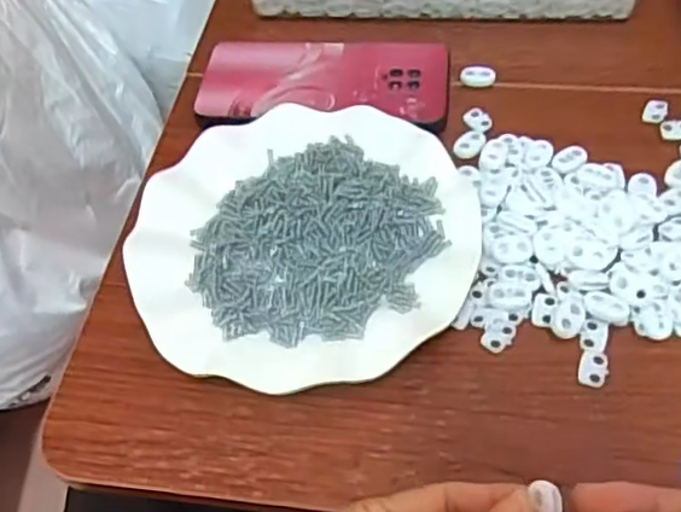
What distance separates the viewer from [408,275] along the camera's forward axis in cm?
37.3

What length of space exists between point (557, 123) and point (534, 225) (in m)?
0.096

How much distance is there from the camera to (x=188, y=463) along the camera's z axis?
338 mm

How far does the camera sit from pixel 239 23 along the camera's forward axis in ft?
1.745

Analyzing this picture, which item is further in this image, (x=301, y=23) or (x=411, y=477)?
(x=301, y=23)

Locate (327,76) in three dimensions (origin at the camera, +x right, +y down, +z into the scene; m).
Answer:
(-0.008, -0.119, 0.474)

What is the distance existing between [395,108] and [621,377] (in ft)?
0.693

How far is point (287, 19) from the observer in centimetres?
53.2

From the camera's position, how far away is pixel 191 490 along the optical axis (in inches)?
13.04

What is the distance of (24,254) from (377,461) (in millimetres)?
512

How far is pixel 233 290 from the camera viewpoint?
378 mm

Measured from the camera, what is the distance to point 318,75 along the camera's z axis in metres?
0.475

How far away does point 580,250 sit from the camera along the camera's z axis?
374 millimetres

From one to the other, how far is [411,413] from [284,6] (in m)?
0.325

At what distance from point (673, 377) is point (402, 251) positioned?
146 mm

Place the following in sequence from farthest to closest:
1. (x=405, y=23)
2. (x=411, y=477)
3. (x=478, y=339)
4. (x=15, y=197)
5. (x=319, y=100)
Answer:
(x=15, y=197) > (x=405, y=23) > (x=319, y=100) > (x=478, y=339) > (x=411, y=477)

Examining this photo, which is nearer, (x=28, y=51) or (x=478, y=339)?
(x=478, y=339)

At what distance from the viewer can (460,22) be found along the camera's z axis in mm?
513

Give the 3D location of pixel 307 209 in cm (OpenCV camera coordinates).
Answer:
(-1.9, -2.6, 40.4)

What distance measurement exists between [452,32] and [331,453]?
1.031 ft

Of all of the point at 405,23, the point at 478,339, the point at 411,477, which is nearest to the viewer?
the point at 411,477

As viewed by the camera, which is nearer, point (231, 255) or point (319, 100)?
point (231, 255)

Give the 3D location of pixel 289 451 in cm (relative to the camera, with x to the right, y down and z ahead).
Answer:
(-2.4, 9.3, 33.9)
